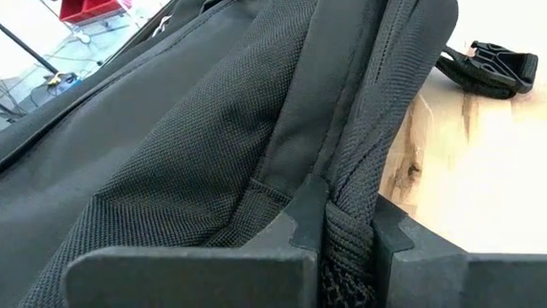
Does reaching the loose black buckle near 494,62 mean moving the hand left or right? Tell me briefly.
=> That's right.
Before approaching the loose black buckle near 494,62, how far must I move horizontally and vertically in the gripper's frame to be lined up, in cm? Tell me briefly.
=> Shift 10.2 cm right and 3.5 cm up.
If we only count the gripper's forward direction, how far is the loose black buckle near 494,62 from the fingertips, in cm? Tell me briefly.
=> Something like 9.1 cm.
